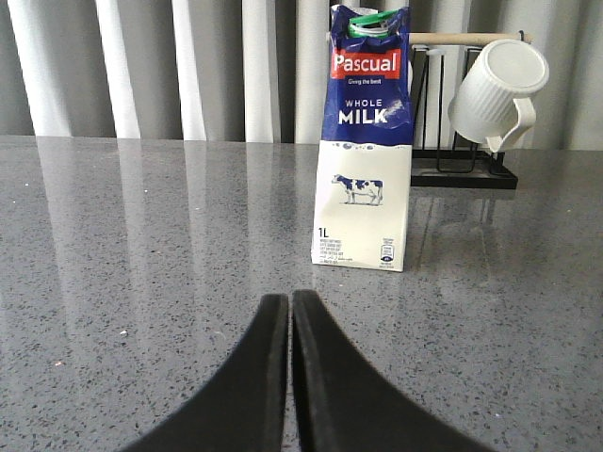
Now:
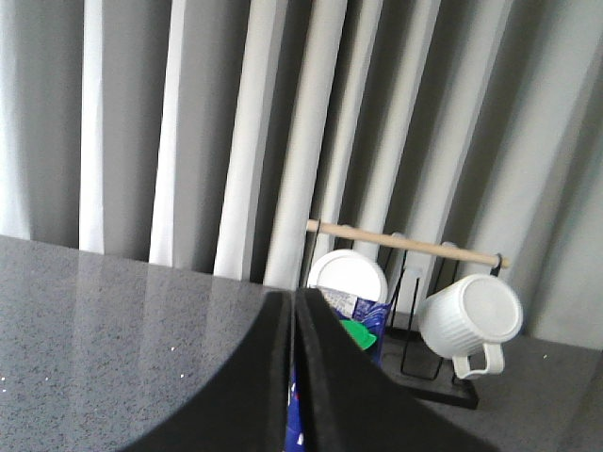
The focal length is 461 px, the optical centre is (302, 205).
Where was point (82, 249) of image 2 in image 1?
[119, 136]
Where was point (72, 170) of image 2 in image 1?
[96, 63]
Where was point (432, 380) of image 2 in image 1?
[469, 172]
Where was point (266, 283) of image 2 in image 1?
[297, 142]
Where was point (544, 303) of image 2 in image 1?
[576, 113]
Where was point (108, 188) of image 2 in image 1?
[133, 68]
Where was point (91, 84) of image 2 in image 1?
out of view
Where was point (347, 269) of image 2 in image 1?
hidden
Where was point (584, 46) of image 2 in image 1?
out of view
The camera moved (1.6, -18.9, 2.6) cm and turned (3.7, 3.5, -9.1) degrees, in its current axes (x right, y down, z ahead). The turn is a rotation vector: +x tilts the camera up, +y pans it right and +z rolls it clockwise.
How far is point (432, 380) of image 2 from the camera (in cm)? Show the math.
Same point in image 1: (469, 172)
Lens distortion: small
Corrected for the turn = (469, 172) rotated by (-3.7, -3.5, 9.1) degrees = (438, 226)
Disparity in y = 226 - 380 = -154 px
Pixels from centre = 226 - 205 = 21 px
Depth = (focal length · move down - pixels from centre · move ahead) / disparity = (461 · (-18.9) - 21 · 2.6) / (-154) = (-8712.9 - 54.6) / (-154) = -8767.5 / (-154) = 56.9 cm
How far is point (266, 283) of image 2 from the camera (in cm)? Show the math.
Same point in image 1: (297, 142)
Lens distortion: small
Corrected for the turn = (297, 142) rotated by (-3.7, -3.5, 9.1) degrees = (277, 170)
Disparity in y = 170 - 283 = -113 px
Pixels from centre = 170 - 205 = -35 px
Depth = (focal length · move down - pixels from centre · move ahead) / disparity = (461 · (-18.9) - (-35) · 2.6) / (-113) = (-8712.9 - (-91)) / (-113) = -8621.9 / (-113) = 76.3 cm
